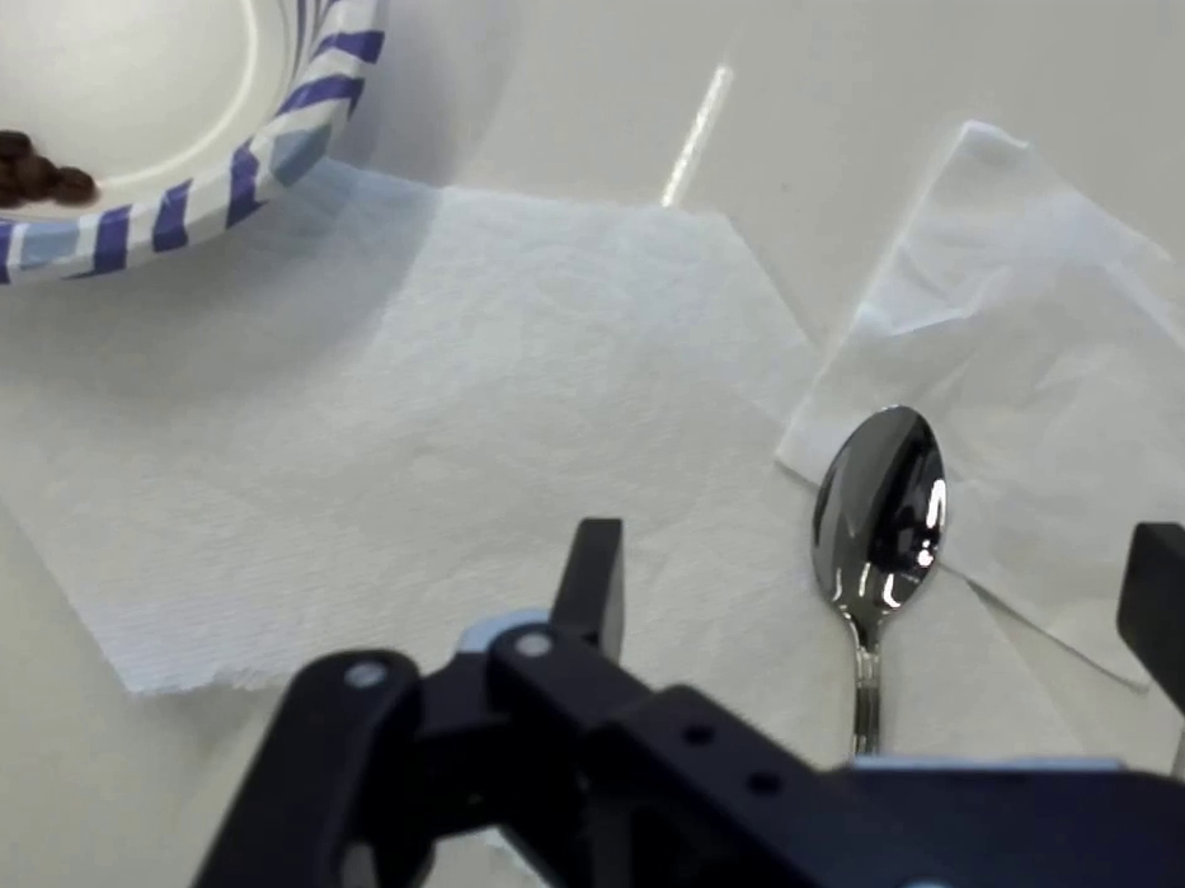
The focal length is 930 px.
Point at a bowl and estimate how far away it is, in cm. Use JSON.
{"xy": [189, 97], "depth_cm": 22.8}
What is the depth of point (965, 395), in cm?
26.0
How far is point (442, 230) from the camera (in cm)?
23.8
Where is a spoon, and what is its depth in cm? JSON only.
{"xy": [878, 510], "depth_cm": 23.6}
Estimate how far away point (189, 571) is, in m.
0.210
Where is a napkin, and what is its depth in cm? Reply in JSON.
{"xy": [1087, 370], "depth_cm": 27.0}
